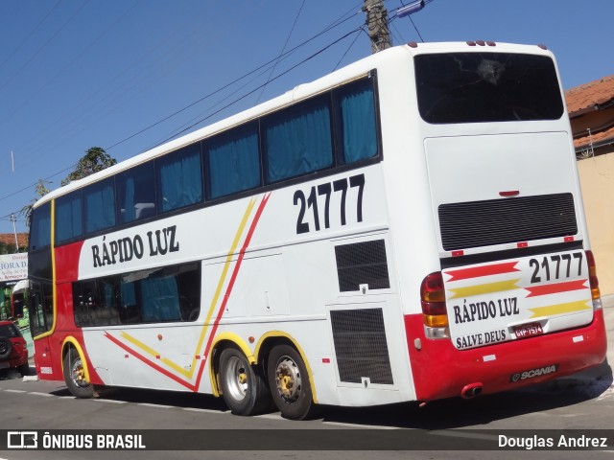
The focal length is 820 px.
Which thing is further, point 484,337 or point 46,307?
point 46,307

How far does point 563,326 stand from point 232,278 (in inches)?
181

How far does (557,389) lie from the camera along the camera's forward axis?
10938 mm

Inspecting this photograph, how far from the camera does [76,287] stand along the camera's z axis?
1605 centimetres

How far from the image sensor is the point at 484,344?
337 inches

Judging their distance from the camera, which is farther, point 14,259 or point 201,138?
point 14,259

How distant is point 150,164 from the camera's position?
43.7ft

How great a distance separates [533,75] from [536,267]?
89.9 inches

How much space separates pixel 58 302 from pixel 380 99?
10.4 m

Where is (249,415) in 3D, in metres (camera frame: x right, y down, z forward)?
(-0.80, 2.62, 11.49)

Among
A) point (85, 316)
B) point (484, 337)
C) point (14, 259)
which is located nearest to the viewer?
point (484, 337)

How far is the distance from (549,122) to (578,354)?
2.66 metres

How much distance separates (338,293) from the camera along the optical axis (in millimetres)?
9500

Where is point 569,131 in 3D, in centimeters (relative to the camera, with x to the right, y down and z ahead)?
(309, -116, 961)

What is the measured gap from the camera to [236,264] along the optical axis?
11352mm

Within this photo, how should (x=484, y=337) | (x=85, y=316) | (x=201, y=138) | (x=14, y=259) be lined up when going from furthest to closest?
(x=14, y=259) > (x=85, y=316) > (x=201, y=138) > (x=484, y=337)

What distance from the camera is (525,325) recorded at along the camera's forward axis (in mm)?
8828

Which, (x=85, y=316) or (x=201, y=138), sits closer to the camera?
(x=201, y=138)

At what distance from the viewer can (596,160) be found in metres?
16.0

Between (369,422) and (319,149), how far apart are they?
345 centimetres

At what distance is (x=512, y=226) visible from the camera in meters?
8.88

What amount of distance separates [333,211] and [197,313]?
3857mm

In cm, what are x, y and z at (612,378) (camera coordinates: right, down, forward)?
(401, 194, 1070)
